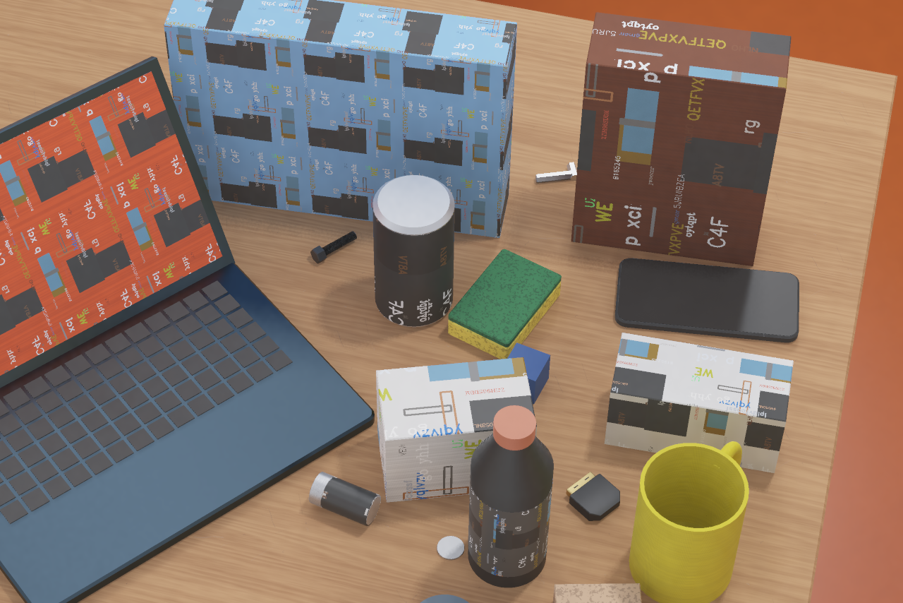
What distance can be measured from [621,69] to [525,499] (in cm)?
37.0

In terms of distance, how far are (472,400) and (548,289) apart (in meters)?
0.185

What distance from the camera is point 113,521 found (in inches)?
60.85

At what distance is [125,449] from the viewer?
158.9 centimetres

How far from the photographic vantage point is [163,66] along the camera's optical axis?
189.8cm

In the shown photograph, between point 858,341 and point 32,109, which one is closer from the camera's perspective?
point 32,109

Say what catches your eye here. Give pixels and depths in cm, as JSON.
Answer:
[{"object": "hex key", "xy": [559, 175], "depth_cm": 180.0}, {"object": "phone", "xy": [707, 300], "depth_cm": 170.4}]

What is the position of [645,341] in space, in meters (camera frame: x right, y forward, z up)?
(0.154, 1.596, -0.032)

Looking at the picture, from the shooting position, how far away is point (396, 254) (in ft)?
5.324

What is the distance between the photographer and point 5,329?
5.317 feet

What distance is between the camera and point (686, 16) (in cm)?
310.4

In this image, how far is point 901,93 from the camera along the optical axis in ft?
9.834

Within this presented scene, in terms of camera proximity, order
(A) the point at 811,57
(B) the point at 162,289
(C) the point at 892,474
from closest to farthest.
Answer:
(B) the point at 162,289
(C) the point at 892,474
(A) the point at 811,57

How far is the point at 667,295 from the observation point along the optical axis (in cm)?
170.7

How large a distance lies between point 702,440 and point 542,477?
19.5cm

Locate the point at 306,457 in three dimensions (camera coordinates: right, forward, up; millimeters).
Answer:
(-114, 1589, -123)

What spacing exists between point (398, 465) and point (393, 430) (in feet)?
0.114

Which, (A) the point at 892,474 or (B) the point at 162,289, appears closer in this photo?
(B) the point at 162,289
